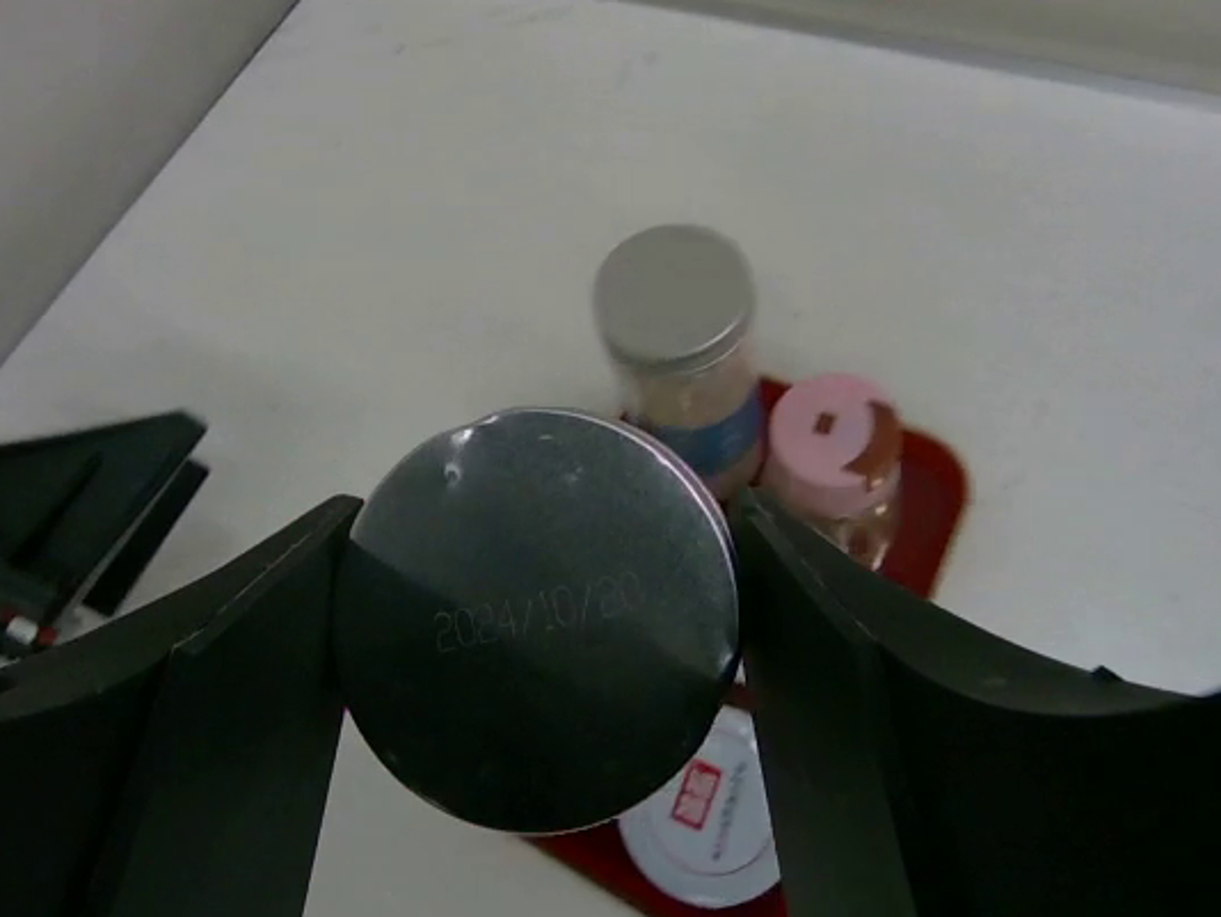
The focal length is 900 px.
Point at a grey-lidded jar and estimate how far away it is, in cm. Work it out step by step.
Location: (673, 291)
Opposite edges: (615, 368), (749, 358)
Apparent size = √((749 - 615)² + (368 - 358)²) = 134 px
Physical size ≈ 5.1 cm
Depth = focal length · physical size / apparent size = 900 · 5.1 / 134 = 34.3 cm
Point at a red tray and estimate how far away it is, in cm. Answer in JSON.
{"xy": [936, 490], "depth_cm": 41.6}
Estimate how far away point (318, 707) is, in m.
0.12
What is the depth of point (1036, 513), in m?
0.41
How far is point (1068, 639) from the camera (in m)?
0.38
